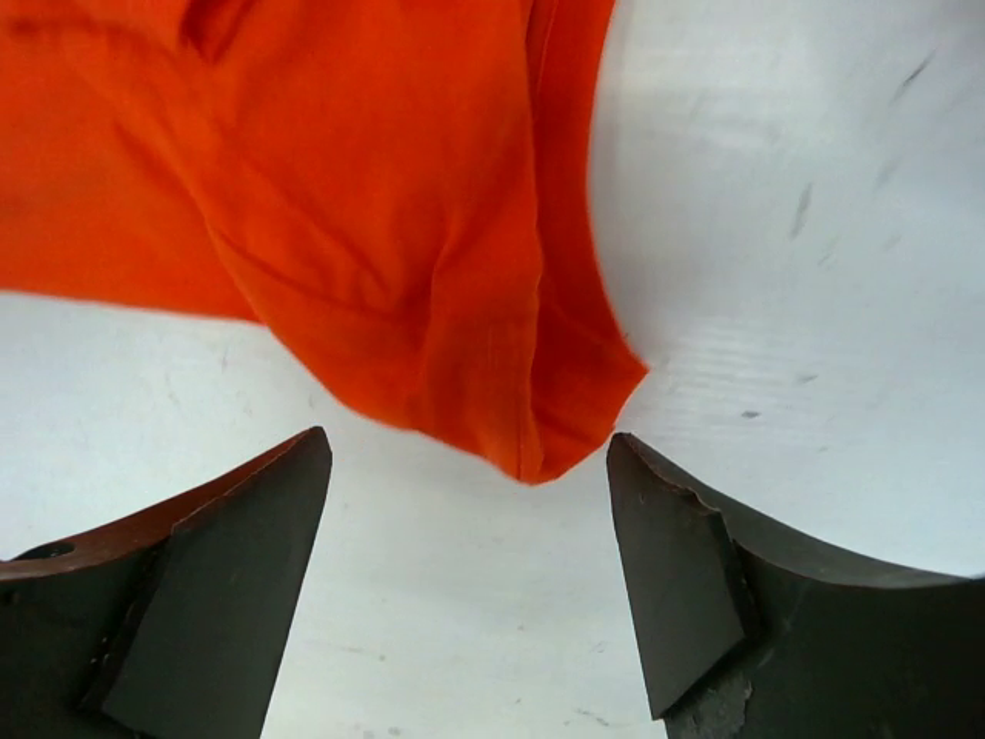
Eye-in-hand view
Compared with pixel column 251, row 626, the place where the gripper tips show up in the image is higher.
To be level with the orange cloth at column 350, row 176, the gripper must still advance 9.0 cm.
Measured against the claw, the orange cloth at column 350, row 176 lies left.
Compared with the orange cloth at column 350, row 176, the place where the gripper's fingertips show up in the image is lower.
